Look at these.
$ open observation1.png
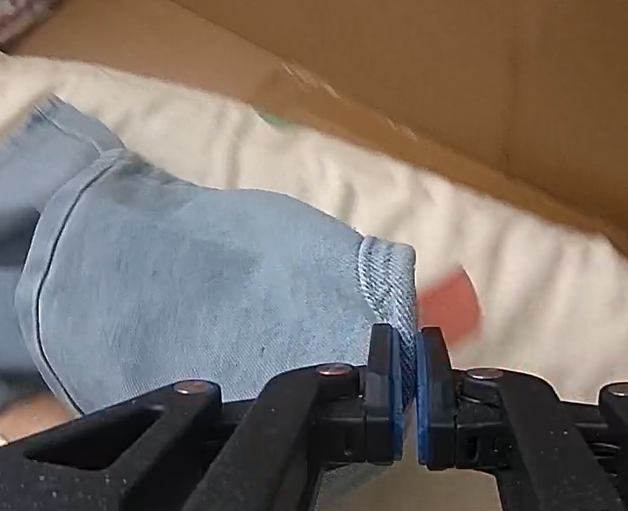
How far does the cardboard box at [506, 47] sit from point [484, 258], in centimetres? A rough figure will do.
14 centimeters
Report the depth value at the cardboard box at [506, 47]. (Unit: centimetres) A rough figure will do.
38 centimeters
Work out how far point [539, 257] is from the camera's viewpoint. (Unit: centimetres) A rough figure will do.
41 centimeters
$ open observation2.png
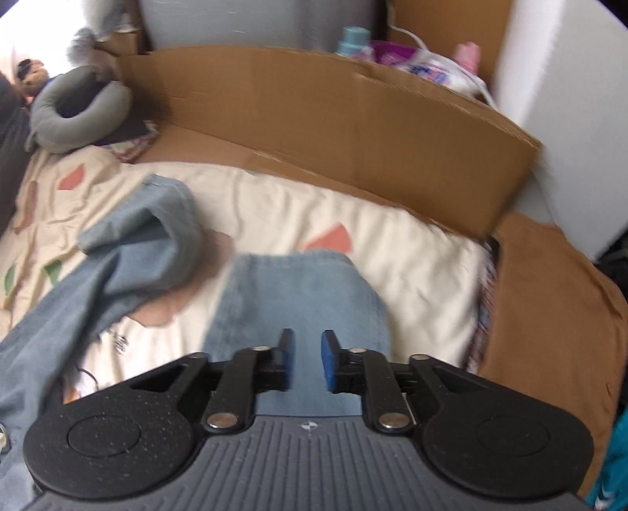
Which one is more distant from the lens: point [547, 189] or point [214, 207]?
Point [214, 207]
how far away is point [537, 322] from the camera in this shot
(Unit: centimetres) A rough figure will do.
22 centimeters
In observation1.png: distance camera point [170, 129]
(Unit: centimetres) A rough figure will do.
51 centimeters
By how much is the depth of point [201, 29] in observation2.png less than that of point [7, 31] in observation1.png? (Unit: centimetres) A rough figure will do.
21 centimeters
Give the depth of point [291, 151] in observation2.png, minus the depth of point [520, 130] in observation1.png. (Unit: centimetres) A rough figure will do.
8 centimeters
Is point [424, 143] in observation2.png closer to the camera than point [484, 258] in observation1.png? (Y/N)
Y
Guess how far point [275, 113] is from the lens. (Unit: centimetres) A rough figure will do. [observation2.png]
46 centimeters
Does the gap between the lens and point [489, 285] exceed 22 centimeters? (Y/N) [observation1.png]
Y
